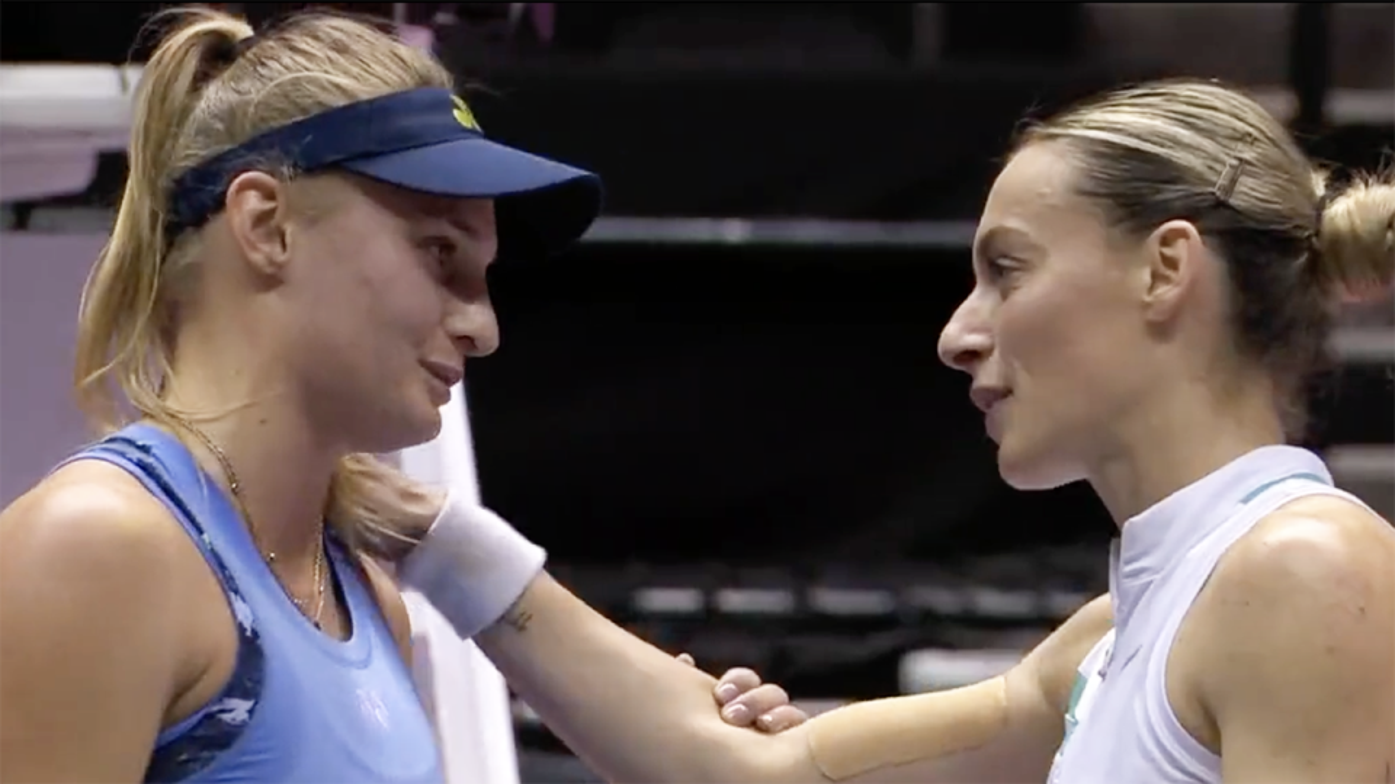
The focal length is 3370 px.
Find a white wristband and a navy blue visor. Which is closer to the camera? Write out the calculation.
White wristband: pixel (471, 565), depth ≈ 200.5 cm
Navy blue visor: pixel (410, 161), depth ≈ 174.7 cm
Compare the depths: 174.7 < 200.5
Answer: navy blue visor
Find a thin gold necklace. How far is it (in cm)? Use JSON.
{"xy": [257, 539], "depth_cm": 173.7}
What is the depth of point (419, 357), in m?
1.77
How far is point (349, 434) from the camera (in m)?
1.77
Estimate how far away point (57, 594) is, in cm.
159.0
